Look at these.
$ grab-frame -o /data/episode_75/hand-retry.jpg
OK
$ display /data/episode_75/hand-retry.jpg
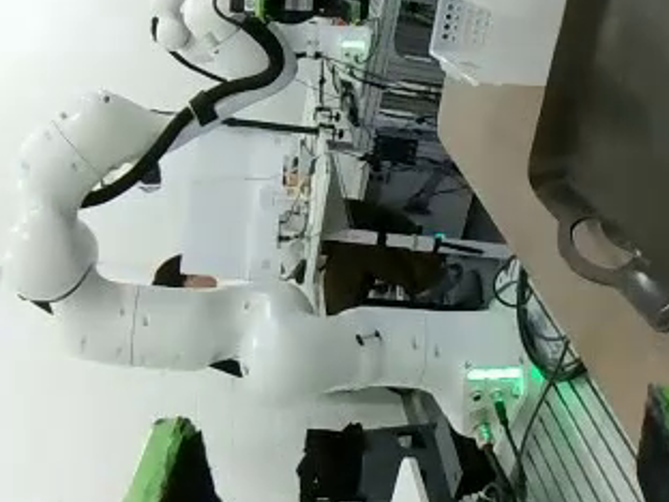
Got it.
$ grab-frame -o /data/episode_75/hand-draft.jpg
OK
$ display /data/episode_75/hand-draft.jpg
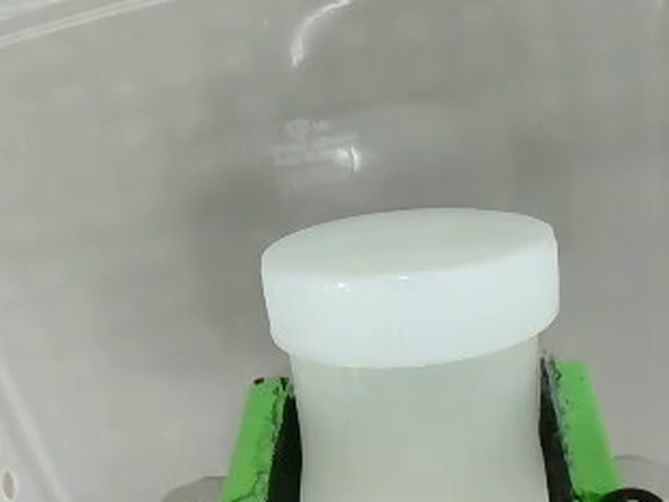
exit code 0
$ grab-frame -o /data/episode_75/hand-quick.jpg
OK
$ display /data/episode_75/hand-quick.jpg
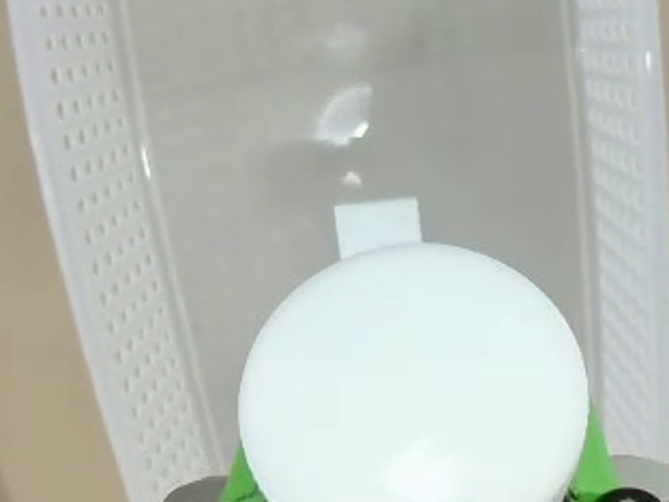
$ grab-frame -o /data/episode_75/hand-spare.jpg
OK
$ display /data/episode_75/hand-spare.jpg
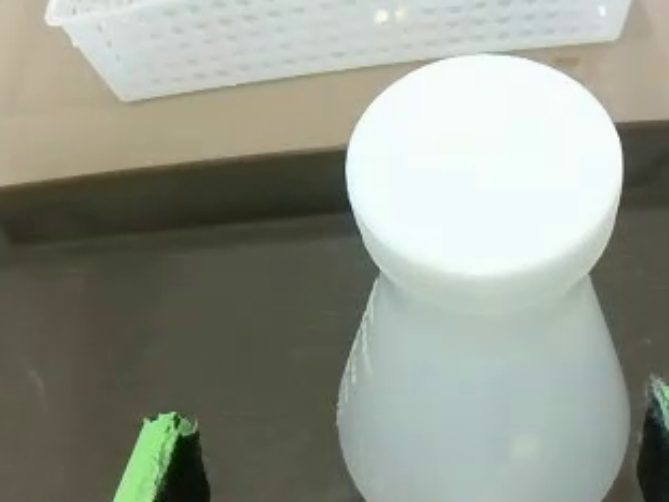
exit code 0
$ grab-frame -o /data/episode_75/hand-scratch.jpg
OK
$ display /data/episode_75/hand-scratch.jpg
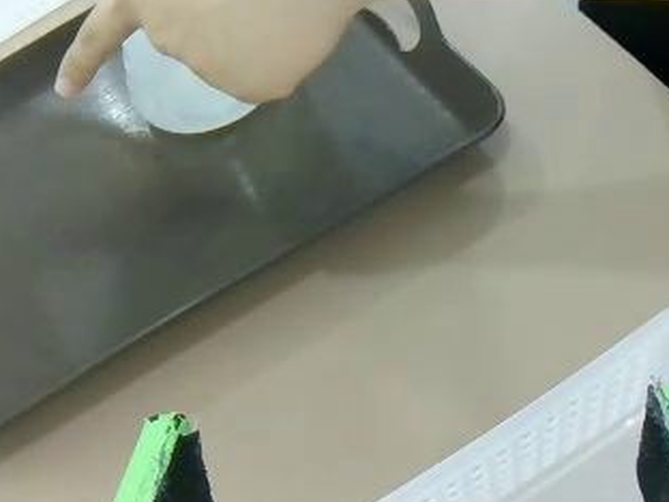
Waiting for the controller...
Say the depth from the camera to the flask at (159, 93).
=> Close to 1.5 feet.
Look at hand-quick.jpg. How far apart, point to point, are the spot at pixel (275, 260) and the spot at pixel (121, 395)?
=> About 0.3 feet.
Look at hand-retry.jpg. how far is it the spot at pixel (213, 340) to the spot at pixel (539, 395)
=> Around 1.4 feet.
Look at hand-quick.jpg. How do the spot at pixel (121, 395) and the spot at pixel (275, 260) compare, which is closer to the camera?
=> The spot at pixel (121, 395), it seems.
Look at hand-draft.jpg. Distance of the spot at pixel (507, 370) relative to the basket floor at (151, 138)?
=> 0.3 feet
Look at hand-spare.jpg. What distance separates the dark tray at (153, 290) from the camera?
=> Depth: 1.1 feet.
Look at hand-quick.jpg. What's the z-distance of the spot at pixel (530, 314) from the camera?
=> Approximately 0.4 feet.
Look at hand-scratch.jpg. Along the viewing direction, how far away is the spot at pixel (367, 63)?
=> The depth is 1.6 feet.
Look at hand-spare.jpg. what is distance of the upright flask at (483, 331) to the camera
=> The depth is 0.5 feet.
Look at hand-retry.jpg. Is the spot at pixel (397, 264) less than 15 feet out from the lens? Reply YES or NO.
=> YES
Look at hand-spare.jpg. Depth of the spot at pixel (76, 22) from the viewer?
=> 1.1 feet from the camera.
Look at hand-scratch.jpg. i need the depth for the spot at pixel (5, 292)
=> It's roughly 1.5 feet from the lens.
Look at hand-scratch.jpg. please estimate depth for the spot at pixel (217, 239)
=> The spot at pixel (217, 239) sits about 1.4 feet away.
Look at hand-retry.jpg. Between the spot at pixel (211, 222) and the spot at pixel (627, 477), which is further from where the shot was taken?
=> That would be the spot at pixel (211, 222).
